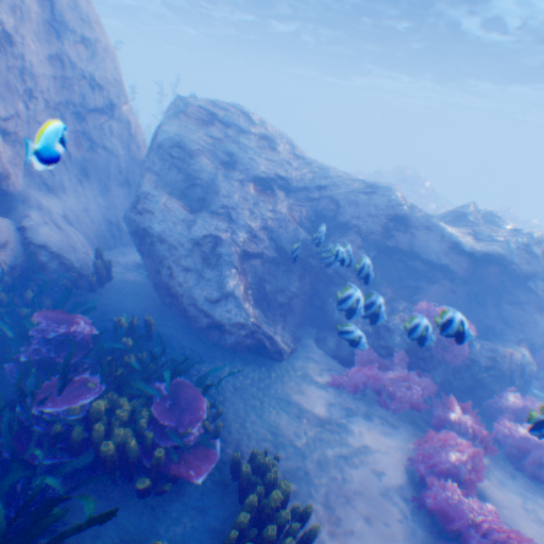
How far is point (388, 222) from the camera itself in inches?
454

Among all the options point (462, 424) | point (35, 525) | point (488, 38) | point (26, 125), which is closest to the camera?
point (35, 525)

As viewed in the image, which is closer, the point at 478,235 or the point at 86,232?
the point at 86,232

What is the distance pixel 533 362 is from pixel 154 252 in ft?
29.2

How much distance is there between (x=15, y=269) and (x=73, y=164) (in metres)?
3.85

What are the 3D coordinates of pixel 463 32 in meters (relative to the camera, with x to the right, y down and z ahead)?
(10.79, -13.55, 24.63)

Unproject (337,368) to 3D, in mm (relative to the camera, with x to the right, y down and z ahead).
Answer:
(1285, 1821, 9342)

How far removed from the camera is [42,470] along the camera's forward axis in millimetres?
5178

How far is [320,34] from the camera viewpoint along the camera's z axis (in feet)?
105

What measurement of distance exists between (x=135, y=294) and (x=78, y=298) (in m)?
1.03

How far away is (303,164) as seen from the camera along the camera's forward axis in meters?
12.6

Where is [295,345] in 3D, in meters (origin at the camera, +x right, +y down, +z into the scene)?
(0.48, 1.42, 9.66)

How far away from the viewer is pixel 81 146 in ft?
38.2

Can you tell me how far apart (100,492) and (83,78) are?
10008 mm

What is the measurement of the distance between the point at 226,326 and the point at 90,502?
4.62 meters

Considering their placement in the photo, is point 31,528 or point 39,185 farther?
point 39,185

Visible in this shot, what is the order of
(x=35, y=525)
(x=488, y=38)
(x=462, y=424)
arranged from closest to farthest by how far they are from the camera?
(x=35, y=525), (x=462, y=424), (x=488, y=38)

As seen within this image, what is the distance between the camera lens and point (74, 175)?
11.3 metres

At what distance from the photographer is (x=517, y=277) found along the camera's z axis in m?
11.8

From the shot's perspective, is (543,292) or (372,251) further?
(543,292)

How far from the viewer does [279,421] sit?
7534 millimetres

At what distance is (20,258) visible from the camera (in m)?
8.53

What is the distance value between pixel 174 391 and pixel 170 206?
14.8 feet
